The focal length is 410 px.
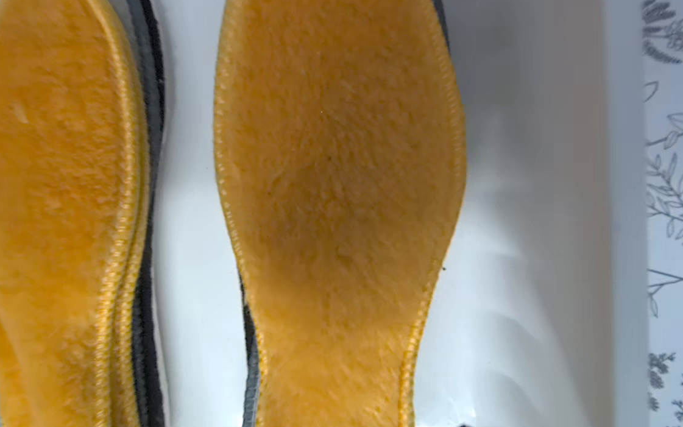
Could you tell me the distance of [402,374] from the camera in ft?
0.468

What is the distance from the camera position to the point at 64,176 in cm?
14.5

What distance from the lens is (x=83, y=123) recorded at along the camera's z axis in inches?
5.71

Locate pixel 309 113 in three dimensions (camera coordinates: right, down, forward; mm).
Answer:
(-12, -32, 141)

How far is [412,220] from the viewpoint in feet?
0.449

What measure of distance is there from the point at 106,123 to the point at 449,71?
0.405 feet

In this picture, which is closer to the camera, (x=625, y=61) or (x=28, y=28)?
(x=625, y=61)

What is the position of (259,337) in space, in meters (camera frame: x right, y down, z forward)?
(-0.030, 0.042, 0.146)

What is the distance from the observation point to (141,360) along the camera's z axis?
163mm

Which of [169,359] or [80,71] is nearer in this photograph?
[80,71]

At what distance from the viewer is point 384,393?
0.463 ft

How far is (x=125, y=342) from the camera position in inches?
6.16

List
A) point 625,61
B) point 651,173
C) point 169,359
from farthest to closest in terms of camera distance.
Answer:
point 169,359 > point 651,173 > point 625,61

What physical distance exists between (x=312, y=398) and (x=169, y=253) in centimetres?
9.0

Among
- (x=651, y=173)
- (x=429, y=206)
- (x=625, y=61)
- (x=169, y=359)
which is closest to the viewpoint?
(x=625, y=61)

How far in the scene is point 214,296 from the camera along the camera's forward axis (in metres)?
0.180

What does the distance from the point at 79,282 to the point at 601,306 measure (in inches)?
6.50

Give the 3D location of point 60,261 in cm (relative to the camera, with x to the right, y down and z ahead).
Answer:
(-10.6, 1.7, 14.5)

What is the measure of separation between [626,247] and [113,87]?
16.4 centimetres

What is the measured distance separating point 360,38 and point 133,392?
6.03 inches

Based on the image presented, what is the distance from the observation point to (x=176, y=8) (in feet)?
0.551

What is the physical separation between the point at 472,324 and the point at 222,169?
0.116m

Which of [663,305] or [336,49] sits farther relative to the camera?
[663,305]
